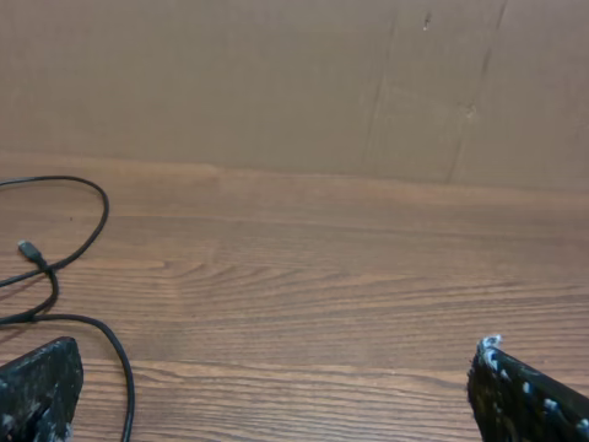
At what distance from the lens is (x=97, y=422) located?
0.247m

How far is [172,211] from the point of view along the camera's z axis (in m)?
0.480

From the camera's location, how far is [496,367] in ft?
0.282

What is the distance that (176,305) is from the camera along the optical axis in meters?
0.344

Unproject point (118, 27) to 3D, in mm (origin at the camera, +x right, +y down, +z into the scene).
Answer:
(-233, -256, 517)

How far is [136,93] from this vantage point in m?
0.560

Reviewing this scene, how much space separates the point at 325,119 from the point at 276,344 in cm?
37.6

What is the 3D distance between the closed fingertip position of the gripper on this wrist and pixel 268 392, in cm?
20.6

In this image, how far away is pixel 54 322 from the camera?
0.313 meters

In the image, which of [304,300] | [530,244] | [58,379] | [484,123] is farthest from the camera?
[484,123]

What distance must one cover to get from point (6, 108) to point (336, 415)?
1.993 ft

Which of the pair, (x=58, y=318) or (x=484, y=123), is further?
(x=484, y=123)

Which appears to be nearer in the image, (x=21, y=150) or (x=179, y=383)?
(x=179, y=383)

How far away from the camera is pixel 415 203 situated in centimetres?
56.8

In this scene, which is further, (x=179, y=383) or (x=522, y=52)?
(x=522, y=52)

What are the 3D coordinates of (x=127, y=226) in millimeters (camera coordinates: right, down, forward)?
(-188, 6, 441)

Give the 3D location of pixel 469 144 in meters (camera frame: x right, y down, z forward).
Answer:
(0.271, -0.119, 0.627)

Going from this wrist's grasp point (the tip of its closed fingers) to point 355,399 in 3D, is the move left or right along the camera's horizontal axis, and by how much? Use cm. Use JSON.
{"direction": "right", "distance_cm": 4.7}

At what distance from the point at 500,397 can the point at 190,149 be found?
0.576 m

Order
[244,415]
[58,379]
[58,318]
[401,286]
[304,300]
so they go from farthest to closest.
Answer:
1. [401,286]
2. [304,300]
3. [58,318]
4. [244,415]
5. [58,379]

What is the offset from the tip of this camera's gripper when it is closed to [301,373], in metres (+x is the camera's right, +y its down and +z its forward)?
(0.009, 0.080, 0.203)

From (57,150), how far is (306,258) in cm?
43.6

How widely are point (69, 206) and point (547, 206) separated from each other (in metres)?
0.659

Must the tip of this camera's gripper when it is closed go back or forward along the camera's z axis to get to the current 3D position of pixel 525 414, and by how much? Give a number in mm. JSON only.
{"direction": "back", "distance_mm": 19}

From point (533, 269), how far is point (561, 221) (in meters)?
0.163

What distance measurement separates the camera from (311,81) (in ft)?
1.858

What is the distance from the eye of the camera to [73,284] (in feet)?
1.157
